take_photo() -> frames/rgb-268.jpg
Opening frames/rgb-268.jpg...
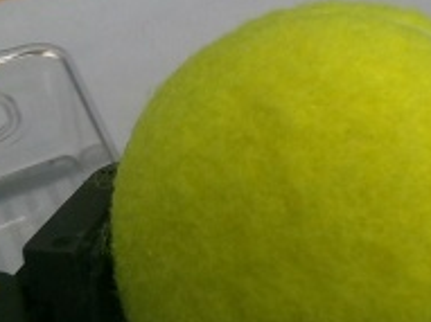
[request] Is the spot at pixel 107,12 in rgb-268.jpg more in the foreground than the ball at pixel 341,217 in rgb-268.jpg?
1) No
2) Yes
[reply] 1
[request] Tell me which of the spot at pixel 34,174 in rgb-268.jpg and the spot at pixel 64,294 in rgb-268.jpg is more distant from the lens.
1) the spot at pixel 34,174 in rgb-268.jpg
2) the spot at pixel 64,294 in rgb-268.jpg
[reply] 1
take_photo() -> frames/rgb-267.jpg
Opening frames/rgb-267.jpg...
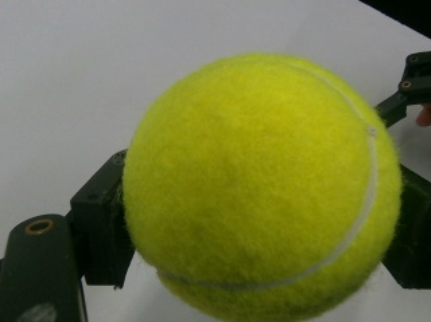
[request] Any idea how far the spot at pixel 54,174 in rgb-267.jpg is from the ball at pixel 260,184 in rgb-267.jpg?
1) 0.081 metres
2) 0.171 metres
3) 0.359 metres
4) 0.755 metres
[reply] 2
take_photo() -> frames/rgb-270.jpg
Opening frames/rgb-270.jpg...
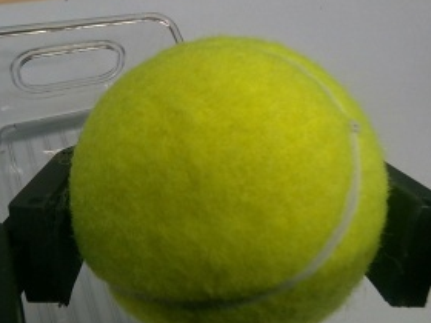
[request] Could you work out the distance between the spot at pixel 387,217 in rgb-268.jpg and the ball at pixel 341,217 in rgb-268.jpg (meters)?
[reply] 0.005 metres
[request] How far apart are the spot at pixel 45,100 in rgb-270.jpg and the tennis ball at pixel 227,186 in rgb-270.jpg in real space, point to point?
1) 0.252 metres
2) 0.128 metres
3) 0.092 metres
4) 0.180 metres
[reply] 4
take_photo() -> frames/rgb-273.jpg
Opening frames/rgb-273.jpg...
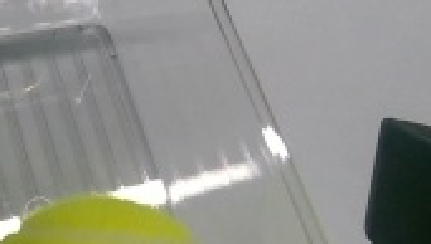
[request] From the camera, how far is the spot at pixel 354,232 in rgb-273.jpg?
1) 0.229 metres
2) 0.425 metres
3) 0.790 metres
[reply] 1
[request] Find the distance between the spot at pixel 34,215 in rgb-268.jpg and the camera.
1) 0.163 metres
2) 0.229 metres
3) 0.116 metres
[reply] 2
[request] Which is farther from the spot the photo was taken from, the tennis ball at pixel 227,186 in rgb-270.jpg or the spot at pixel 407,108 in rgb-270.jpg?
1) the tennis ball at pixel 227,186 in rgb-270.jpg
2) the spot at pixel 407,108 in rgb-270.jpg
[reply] 2
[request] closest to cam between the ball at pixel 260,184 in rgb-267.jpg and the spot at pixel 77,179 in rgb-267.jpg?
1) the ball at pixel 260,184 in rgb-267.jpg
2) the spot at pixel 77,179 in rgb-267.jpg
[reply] 1
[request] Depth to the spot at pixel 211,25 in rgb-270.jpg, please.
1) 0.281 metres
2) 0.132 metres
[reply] 1
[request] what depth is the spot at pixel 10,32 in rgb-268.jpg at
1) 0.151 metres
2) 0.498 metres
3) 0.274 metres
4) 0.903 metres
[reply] 3
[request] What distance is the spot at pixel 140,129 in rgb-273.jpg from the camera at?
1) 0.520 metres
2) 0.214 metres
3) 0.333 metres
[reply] 2
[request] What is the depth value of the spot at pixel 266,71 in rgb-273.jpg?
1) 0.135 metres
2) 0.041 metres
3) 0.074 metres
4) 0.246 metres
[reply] 4
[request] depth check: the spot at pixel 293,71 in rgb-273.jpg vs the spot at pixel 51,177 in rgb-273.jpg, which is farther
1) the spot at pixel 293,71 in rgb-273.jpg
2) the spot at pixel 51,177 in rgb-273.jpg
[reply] 1
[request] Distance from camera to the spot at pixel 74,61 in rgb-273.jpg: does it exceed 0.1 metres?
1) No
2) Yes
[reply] 2
